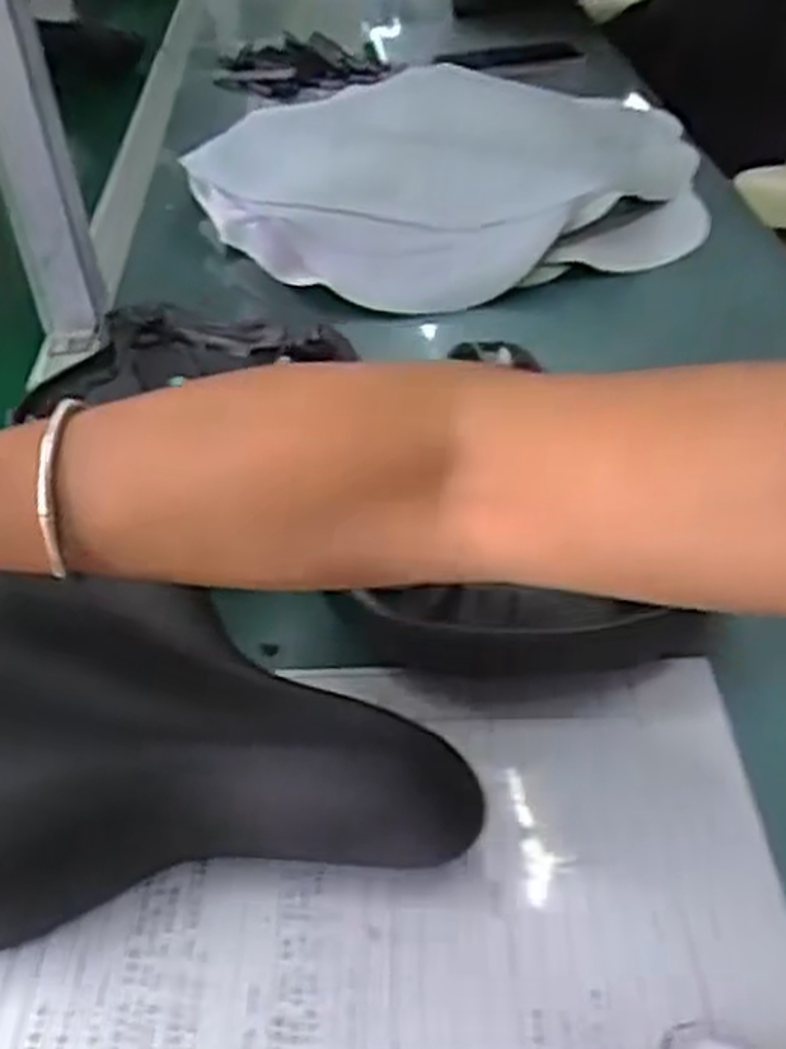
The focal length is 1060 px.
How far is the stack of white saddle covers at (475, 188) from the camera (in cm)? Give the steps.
Edges: (218, 237), (683, 133)
Actual size: about 38.8 cm
Apparent size = sqrt((683 - 218)^2 + (237 - 133)^2) = 476 px
Distance = focal length * actual size / apparent size = 1060 * 38.8 / 476 = 86.4 cm
